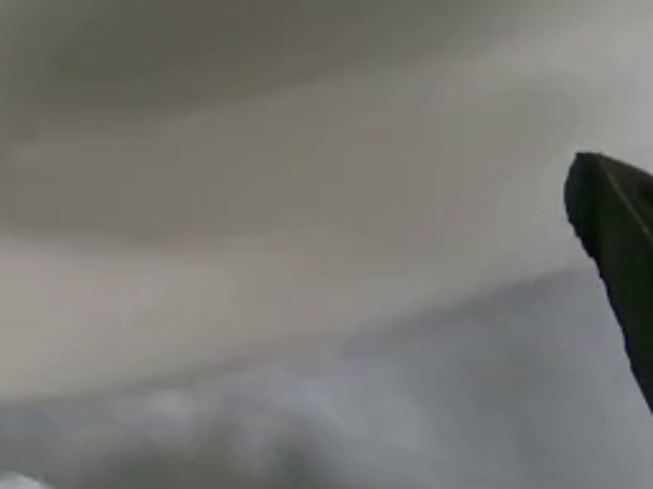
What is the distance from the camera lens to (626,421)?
65.4cm

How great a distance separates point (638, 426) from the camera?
2.144 feet

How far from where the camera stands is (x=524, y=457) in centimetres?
66.6

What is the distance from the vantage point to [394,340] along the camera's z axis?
0.70 metres

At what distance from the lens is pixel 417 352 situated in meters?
0.70

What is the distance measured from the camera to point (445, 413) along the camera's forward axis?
2.249ft

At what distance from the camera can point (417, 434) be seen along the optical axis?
687 millimetres

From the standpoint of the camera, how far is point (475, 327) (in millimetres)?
690
